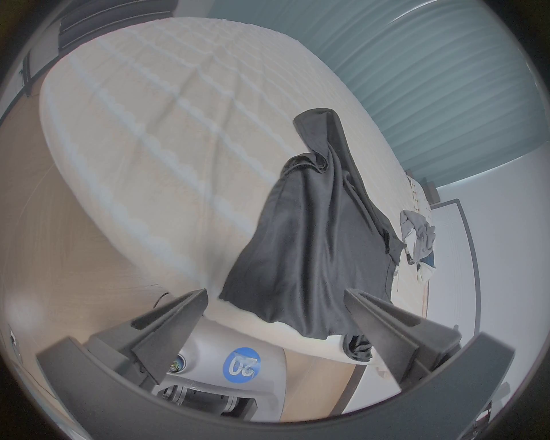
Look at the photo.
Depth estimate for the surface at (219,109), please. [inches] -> Roughly 7.0 in.
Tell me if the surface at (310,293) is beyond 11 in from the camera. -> Nope.
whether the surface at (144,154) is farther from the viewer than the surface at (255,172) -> Nope.
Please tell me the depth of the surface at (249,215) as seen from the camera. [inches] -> Roughly 6.6 in.
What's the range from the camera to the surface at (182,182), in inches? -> Roughly 5.4 in.
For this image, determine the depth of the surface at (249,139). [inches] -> Roughly 7.6 in.
